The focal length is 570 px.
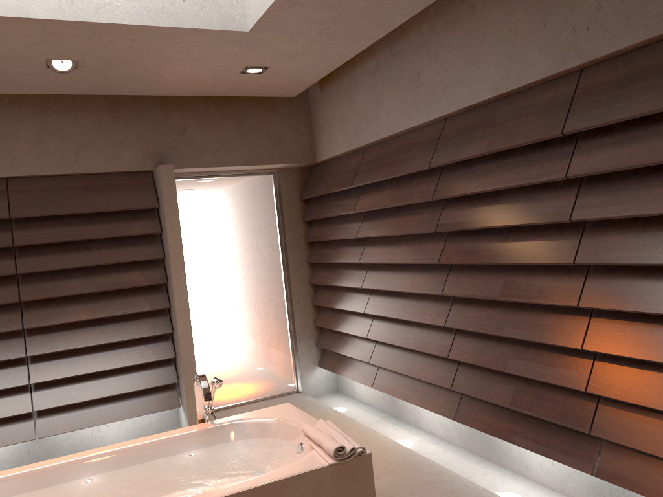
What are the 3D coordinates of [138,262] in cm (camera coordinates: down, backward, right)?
(10, -431, -145)

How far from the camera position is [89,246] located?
4.15 meters

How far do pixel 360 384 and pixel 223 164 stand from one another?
2.15 meters

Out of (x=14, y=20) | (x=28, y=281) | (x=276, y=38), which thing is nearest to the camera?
(x=14, y=20)

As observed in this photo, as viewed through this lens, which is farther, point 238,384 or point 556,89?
point 238,384

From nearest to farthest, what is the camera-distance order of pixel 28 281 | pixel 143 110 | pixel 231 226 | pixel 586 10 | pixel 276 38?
pixel 586 10 < pixel 276 38 < pixel 28 281 < pixel 143 110 < pixel 231 226

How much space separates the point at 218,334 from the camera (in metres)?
4.83

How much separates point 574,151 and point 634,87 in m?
0.37

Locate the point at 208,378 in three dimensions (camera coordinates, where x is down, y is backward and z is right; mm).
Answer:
(1084, -4793, -1024)

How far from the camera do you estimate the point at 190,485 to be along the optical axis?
2.36 m

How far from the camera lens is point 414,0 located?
2873mm

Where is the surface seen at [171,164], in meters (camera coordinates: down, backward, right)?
(-0.61, -4.17, -1.16)

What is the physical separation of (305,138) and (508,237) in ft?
7.97

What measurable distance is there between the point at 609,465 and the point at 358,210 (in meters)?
2.33

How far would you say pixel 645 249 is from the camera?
87.8 inches

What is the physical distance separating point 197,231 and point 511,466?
2.96 meters

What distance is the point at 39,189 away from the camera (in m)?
4.04

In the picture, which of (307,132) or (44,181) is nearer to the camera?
(44,181)

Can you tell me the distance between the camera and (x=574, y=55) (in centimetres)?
249

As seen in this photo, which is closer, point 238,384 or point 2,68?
point 2,68

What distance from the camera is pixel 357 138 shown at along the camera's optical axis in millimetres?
4267

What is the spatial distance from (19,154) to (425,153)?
2764 mm

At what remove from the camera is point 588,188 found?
249 cm
